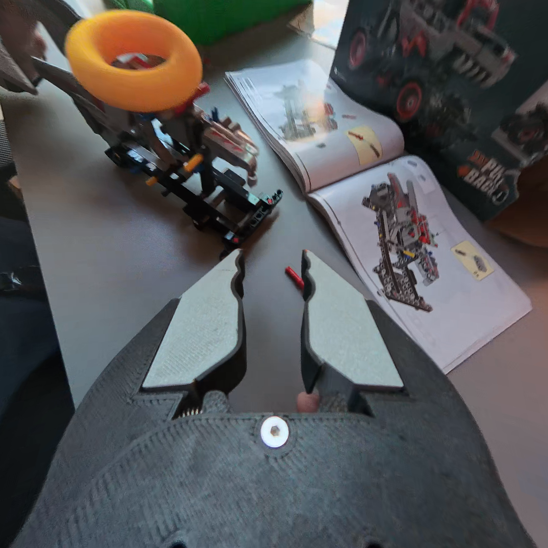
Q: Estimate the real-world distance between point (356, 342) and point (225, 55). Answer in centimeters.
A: About 39.4 cm
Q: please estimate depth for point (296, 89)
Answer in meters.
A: About 0.284 m
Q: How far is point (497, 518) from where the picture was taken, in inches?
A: About 1.6 in
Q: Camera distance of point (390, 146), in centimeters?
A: About 24.3 cm
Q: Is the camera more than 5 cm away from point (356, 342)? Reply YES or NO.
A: YES
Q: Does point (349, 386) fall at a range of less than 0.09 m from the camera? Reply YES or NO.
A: YES
